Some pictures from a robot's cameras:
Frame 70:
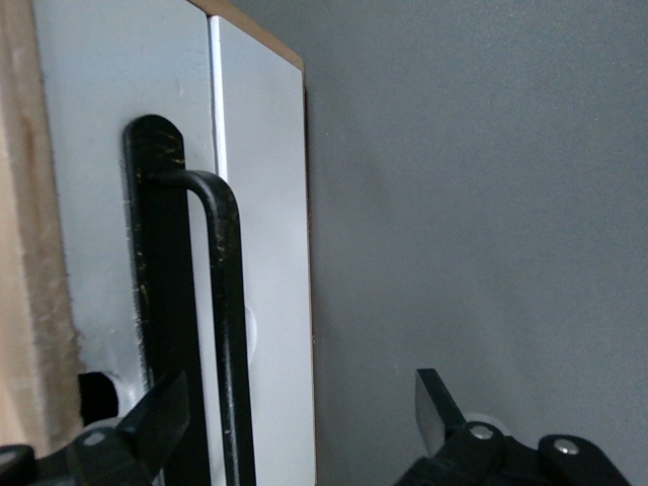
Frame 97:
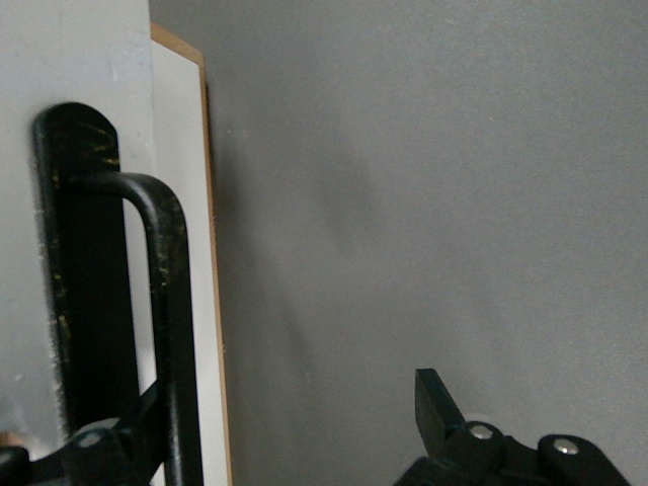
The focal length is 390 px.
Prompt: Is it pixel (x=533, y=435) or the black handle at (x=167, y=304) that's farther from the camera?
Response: That's pixel (x=533, y=435).

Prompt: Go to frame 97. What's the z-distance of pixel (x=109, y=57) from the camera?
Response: Estimated at 14.1 cm.

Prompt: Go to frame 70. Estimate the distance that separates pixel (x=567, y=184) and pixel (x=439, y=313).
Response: About 11.7 cm.

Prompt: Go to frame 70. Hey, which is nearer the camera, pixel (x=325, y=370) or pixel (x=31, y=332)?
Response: Pixel (x=31, y=332).

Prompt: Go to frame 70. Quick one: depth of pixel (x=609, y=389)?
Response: It's about 25.2 cm away.

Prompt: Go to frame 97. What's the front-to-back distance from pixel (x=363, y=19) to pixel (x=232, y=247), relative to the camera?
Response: 4.3 cm, approximately.

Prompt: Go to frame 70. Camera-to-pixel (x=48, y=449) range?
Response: Roughly 11.6 cm from the viewpoint.

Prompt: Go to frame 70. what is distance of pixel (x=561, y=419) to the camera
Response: 26.5 cm.

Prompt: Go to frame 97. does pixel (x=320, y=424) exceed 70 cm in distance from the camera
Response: Nope

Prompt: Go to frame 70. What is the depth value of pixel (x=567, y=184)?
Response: The depth is 24.5 cm.

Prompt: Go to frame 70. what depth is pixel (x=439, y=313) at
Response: It's about 28.2 cm away.

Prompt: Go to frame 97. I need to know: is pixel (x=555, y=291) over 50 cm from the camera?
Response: Nope

